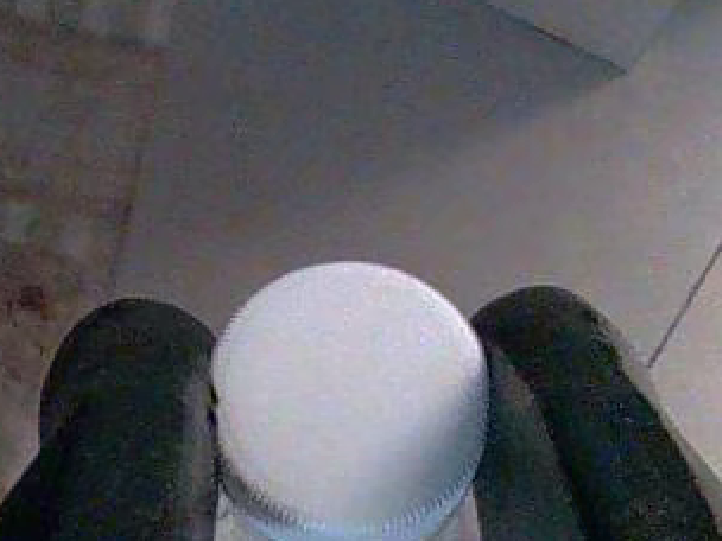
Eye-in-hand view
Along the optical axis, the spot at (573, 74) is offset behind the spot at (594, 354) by 56.2 cm.
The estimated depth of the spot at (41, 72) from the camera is 67.7 cm.
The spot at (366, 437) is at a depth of 8.8 cm.
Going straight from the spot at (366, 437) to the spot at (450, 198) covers 56.6 cm.
